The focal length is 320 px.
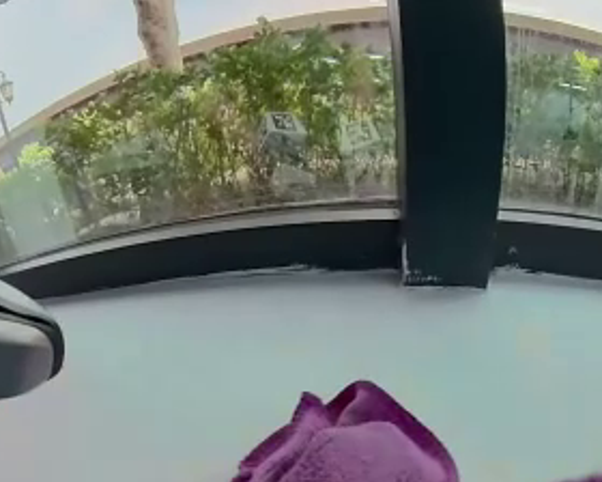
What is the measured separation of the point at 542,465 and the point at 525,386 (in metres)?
0.057

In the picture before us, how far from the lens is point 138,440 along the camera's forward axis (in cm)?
15.1

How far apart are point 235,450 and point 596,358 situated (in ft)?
0.789

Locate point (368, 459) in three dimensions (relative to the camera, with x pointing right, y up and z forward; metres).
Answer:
(0.019, -0.058, 0.073)

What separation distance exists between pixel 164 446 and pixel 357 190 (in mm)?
350

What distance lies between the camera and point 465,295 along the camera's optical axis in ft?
0.859

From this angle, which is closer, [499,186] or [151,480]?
[151,480]

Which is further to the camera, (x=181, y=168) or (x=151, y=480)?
(x=181, y=168)

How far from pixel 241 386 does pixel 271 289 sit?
0.140 metres

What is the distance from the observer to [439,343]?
0.664 ft

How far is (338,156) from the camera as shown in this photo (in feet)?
1.347

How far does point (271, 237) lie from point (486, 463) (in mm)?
290

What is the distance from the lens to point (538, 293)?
25.6 centimetres

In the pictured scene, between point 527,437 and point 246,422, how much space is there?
0.150m

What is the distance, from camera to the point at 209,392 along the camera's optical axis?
0.605 ft

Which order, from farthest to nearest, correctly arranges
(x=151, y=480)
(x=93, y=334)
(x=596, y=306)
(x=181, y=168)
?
(x=181, y=168) → (x=93, y=334) → (x=596, y=306) → (x=151, y=480)

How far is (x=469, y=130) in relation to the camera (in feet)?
0.819

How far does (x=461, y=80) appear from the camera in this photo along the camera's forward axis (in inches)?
9.54

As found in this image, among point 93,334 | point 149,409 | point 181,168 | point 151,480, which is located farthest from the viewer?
point 181,168

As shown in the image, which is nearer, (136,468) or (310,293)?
(136,468)

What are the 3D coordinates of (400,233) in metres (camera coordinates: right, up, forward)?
(0.090, 0.010, 0.297)

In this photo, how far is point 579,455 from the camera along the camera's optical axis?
101mm

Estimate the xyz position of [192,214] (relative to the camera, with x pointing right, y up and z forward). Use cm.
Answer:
(-15.2, 4.2, 46.7)
